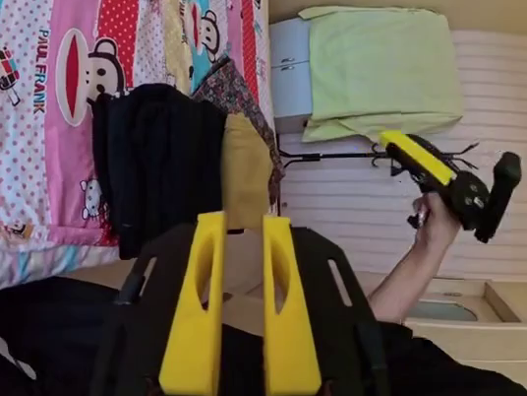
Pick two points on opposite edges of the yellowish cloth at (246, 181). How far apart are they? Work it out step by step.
Physical size ≈ 29.5 cm
Edge pixels: (246, 117), (246, 228)
Size in pixels = 228 − 117 = 111 px
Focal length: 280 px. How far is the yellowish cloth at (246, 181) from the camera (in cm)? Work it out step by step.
Depth = focal length × physical size / size in pixels = 280 × 29.5 / 111 = 74.4 cm
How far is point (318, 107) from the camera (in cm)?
175.6
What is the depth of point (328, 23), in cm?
162.6
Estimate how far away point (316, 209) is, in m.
2.237
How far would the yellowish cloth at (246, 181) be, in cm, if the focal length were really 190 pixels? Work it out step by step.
Depth = focal length × physical size / size in pixels = 190 × 29.5 / 111 = 50.5 cm
